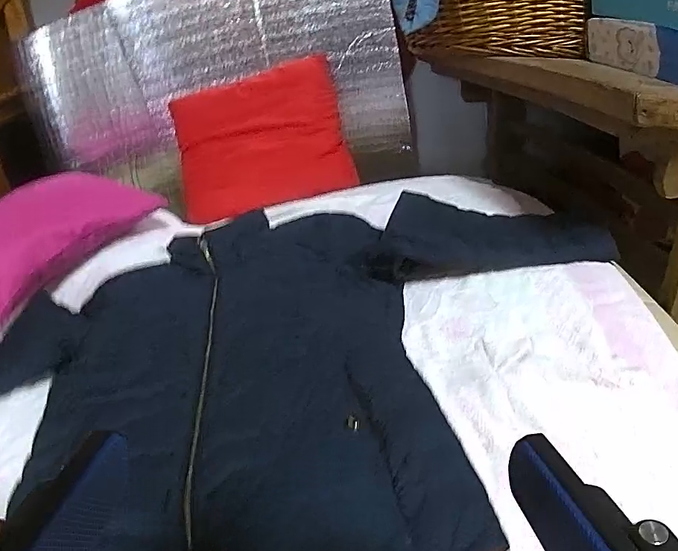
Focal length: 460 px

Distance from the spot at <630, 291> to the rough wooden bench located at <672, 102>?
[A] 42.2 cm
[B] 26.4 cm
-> B
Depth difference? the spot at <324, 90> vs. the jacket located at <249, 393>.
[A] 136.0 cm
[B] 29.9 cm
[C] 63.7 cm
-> C
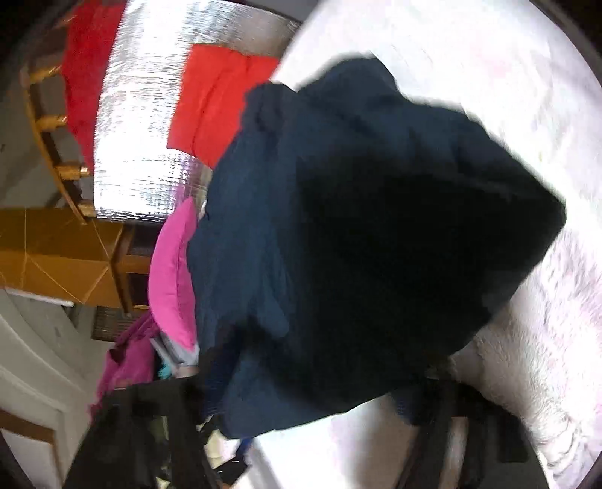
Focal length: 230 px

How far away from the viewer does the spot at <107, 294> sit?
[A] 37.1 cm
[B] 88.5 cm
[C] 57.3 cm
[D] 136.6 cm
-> B
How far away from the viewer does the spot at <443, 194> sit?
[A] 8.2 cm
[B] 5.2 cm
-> A
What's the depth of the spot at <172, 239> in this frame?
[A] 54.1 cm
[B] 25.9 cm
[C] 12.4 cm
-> A
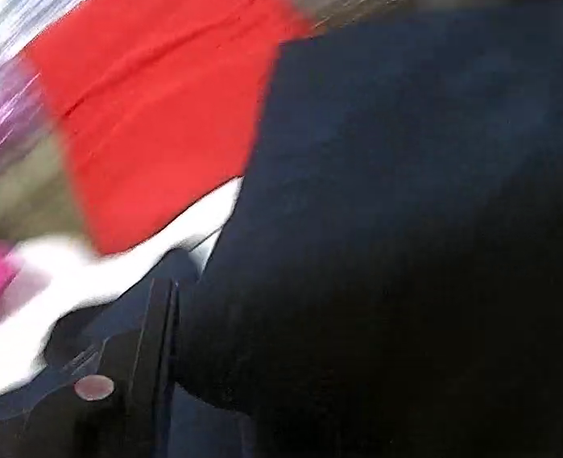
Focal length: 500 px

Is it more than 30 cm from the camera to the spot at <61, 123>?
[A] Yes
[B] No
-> A
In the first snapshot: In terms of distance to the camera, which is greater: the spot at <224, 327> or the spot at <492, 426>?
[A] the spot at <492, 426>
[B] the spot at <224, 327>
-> B
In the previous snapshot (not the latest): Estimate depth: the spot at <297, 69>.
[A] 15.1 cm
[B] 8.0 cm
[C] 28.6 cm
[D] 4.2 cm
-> C
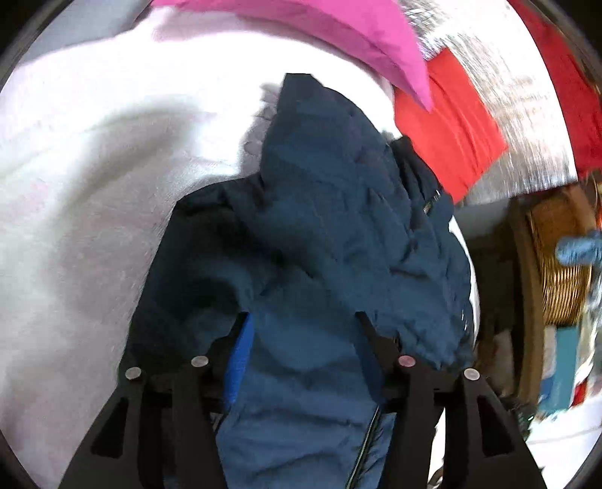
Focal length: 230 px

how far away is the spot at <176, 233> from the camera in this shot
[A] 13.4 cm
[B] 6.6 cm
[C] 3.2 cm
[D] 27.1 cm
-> A
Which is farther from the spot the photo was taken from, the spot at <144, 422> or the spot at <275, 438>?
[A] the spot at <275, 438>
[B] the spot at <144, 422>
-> A
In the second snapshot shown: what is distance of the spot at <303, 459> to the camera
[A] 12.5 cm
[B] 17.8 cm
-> B
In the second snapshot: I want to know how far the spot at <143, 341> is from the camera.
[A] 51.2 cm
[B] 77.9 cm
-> B
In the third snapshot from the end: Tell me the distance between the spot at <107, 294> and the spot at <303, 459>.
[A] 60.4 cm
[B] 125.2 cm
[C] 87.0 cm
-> B
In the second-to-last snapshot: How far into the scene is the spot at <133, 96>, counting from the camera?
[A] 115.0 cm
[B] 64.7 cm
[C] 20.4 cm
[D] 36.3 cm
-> B
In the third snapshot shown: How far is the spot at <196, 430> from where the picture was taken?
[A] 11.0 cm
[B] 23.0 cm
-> B
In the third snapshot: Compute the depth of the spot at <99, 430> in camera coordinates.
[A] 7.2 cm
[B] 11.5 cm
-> A
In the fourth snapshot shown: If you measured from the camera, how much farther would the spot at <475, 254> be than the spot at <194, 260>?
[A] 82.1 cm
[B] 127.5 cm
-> A
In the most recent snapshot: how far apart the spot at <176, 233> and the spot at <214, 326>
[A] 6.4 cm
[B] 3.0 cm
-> A
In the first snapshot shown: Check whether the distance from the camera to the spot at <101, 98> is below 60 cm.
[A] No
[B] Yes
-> A
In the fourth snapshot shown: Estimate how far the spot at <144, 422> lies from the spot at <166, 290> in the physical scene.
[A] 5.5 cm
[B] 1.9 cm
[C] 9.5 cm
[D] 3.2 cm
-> C
